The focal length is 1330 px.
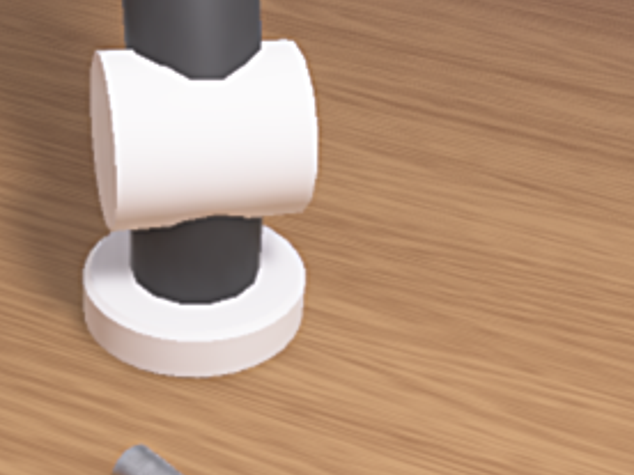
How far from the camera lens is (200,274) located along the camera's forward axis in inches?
31.55

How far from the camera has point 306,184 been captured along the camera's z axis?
2.535 feet

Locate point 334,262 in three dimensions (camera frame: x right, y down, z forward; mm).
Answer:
(12, 17, 921)

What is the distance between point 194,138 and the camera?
0.738 meters

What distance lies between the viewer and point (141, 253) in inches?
31.93

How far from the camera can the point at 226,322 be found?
802 mm

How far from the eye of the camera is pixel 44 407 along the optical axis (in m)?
0.783

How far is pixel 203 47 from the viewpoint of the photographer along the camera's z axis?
744 mm

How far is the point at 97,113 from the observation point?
791mm

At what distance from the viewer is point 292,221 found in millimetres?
960
